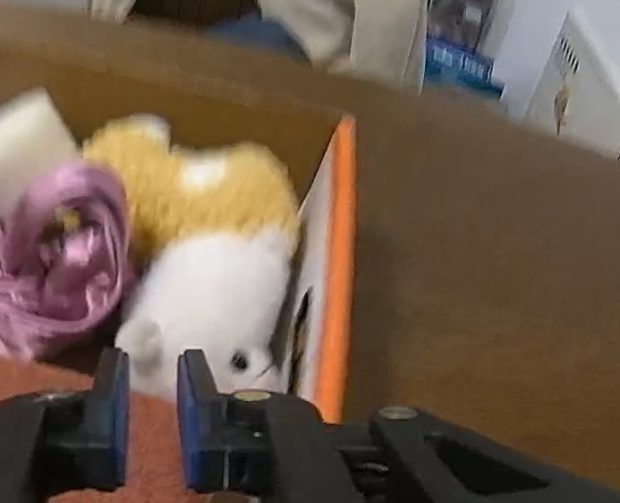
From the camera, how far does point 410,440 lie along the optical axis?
0.089 metres

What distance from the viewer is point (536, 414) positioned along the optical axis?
290 mm

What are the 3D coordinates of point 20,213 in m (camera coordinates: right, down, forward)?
(-0.101, -0.013, 0.217)

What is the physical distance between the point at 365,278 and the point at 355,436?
0.226 metres

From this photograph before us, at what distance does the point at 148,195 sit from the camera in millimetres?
255

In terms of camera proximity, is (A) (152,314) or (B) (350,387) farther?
(B) (350,387)

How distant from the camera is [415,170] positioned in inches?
15.65

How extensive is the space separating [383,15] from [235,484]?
842 millimetres

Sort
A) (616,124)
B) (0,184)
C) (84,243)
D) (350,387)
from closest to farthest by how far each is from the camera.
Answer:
(84,243)
(0,184)
(350,387)
(616,124)

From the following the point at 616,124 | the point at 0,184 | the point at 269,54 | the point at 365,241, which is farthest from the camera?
the point at 616,124

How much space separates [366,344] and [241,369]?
0.275ft

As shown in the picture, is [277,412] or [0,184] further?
[0,184]

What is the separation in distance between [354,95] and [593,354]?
0.232 metres

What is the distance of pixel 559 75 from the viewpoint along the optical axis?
3.946ft

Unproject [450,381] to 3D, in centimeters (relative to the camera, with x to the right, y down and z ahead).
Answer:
(6.5, 5.8, 29.2)

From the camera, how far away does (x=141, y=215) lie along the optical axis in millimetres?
252

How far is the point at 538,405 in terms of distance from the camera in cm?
29.4

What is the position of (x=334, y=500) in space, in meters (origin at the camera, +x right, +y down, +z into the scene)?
(0.004, 0.027, 0.070)

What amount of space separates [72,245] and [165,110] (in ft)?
0.304

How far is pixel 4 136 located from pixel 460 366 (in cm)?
22.6

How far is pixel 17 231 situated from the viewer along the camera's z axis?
0.218 m

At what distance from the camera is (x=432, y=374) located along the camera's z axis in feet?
0.957
